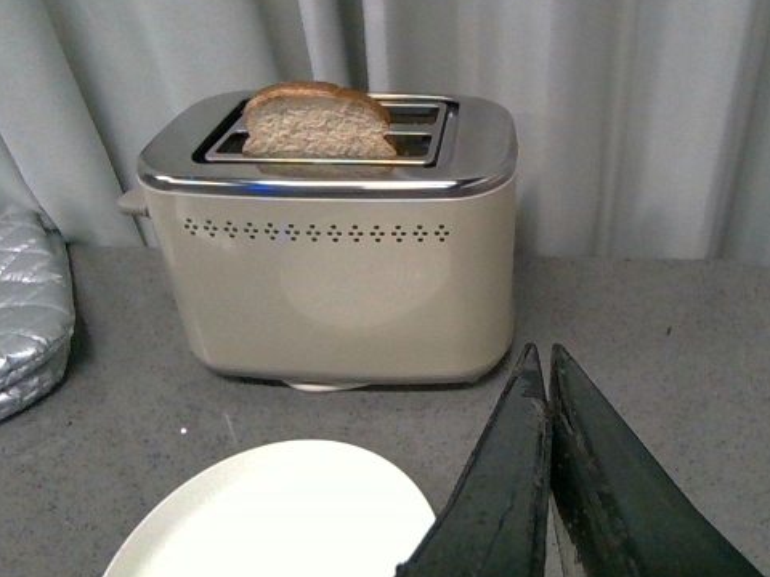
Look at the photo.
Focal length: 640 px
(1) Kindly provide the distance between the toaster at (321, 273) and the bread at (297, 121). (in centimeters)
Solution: Measured in 3D, the distance from the toaster at (321, 273) to the bread at (297, 121) is 10.0 cm.
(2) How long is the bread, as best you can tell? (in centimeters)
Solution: The actual length of the bread is close to 9.2 cm.
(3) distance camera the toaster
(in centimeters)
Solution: The photo places the toaster at a depth of 41.9 cm.
